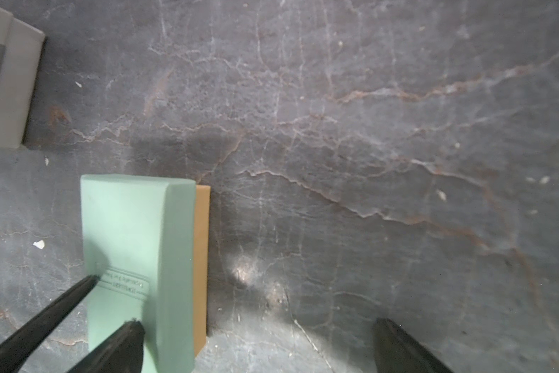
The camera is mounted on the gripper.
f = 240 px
How far in front of the end effector tip, along its axis, is the mint-green block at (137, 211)? (in mm)

14 mm.

Must the end effector translate rightward to align with the mint-green block?
[A] Yes
[B] No

B

The mint-green block: how far above or below the gripper axis, as the wrist camera sees it?
[A] up 44 mm
[B] down 44 mm

A

